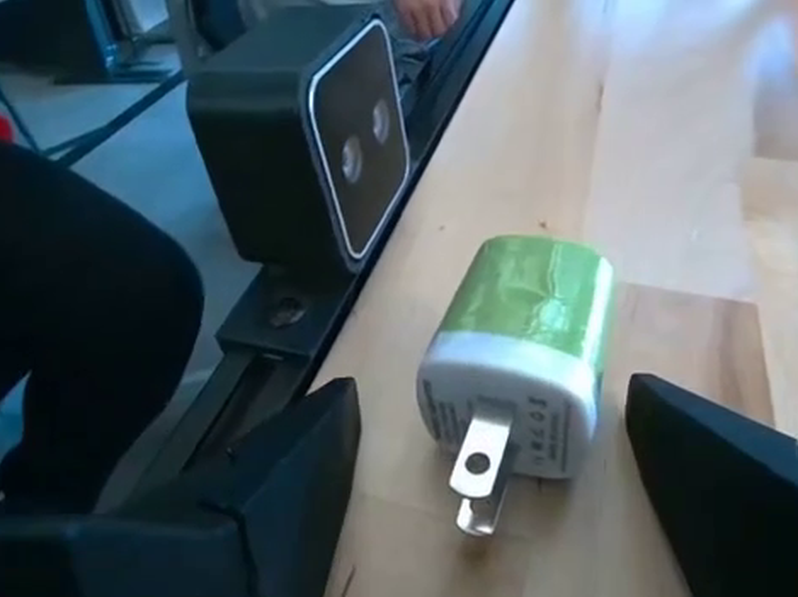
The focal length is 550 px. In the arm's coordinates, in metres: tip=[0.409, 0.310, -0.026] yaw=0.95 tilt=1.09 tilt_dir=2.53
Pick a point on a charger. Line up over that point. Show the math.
Charger: pixel (511, 371)
Spot straight below the gripper: (505, 396)
Gap right in the picture ≈ -0.002 m
Gap up in the picture ≈ -0.011 m, ignoring height (the point only appears above the landing spot because of the viewpoint)
Picture right, in the arm's axes = (cos(yaw), sin(yaw)) = (cos(0.95), sin(0.95)) = (0.582, 0.813)
Picture up, in the arm's axes = (-sin(yaw), cos(yaw)) = (-0.813, 0.582)
Move = gap right × picture right + gap up × picture up = -0.002 × (0.582, 0.813) + (-0.011) × (-0.813, 0.582) = (0.008, -0.008) m
Target = tip + move = (0.409, 0.310) + (0.008, -0.008) = (0.417, 0.302) m
Distance to move = √(0.008² + (-0.008)²) = 0.011 m
Already lined up (within 0.02 m)? 0.011 < 0.02, so yes
